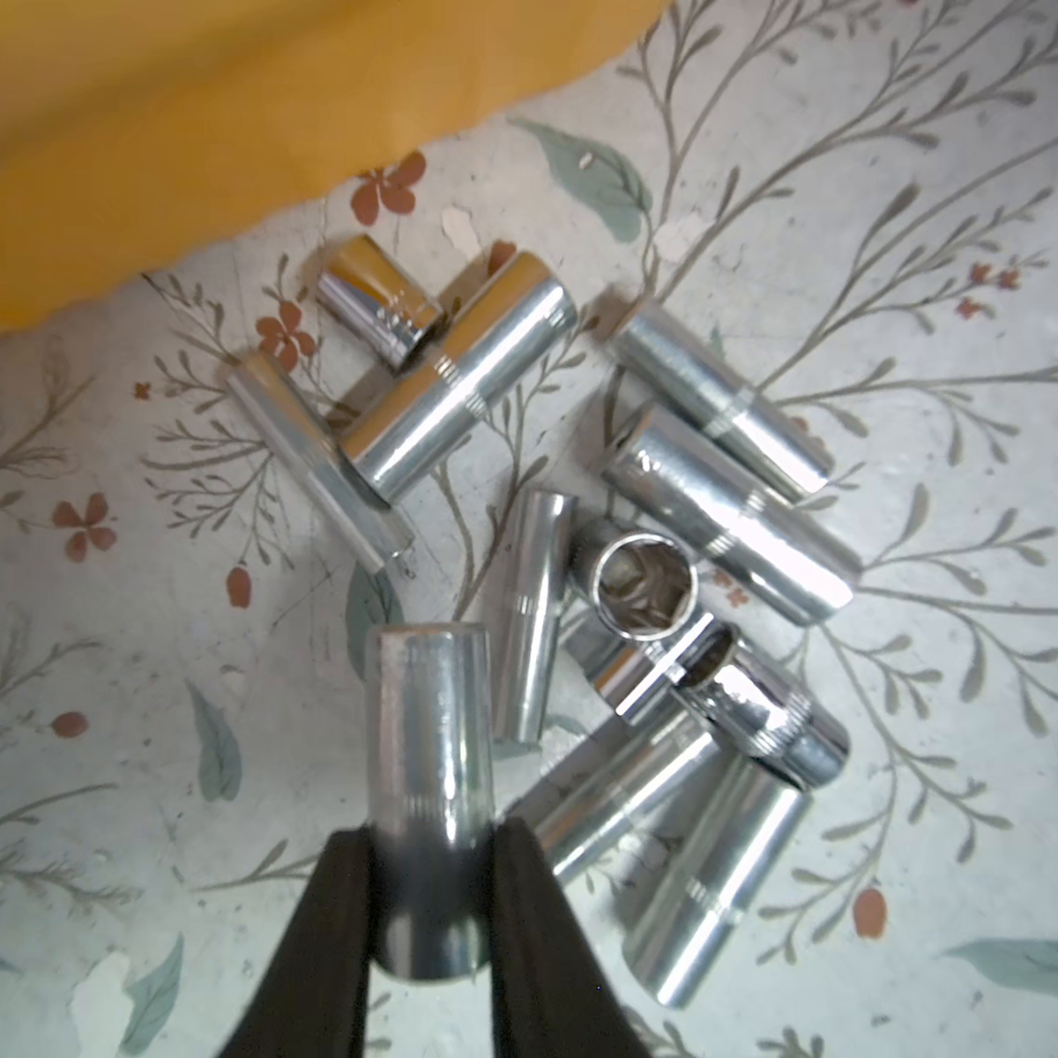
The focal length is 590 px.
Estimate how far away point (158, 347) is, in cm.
12.4
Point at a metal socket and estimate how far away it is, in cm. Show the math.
Pixel: (430, 751)
Endpoints: (368, 803), (493, 801)
Span in pixels = sqrt((493 - 368)^2 + (803 - 801)^2) = 125 px
Actual span: about 1.8 cm
Depth = focal length * actual span / span in pixels = 590 * 1.8 / 125 = 8.5 cm
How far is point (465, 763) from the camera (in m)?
0.09
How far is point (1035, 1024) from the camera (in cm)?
12.4
